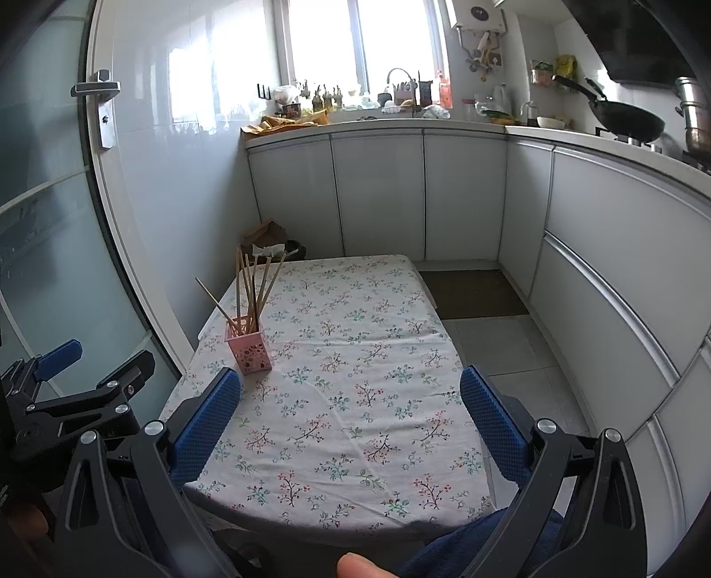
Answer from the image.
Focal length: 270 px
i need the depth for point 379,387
approx. 48 cm
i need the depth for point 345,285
approx. 79 cm
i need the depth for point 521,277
approx. 104 cm
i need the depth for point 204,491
approx. 30 cm
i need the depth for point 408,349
approx. 55 cm
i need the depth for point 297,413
approx. 45 cm
